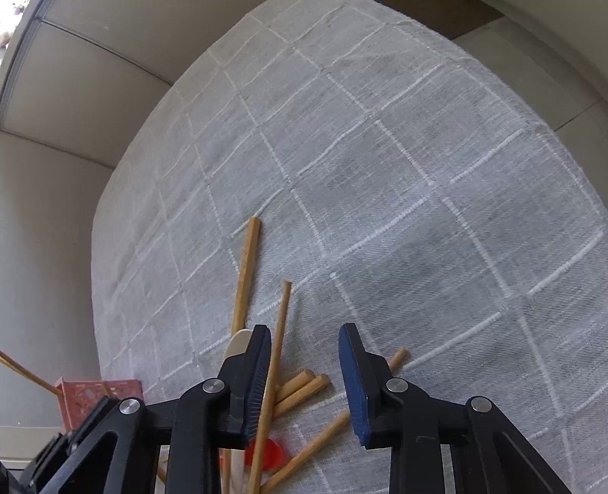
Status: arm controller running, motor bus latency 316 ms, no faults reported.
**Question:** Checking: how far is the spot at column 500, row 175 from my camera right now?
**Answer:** 109 millimeters.

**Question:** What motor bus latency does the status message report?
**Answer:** The status message reports a motor bus latency of 316 ms.

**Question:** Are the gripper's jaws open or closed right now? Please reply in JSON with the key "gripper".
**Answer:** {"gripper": "open"}

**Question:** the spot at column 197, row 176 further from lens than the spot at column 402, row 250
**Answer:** Yes.

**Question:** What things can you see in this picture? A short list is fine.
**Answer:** Gripper, checked grey cloth, wooden sticks, red plastic basket

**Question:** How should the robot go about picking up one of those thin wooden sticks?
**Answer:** Close the fingers gently around the middle of one stick, taking care not to snap it or disturb the others.

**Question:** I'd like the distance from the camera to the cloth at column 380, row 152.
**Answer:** 148 millimeters.

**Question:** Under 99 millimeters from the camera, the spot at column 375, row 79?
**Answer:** No.

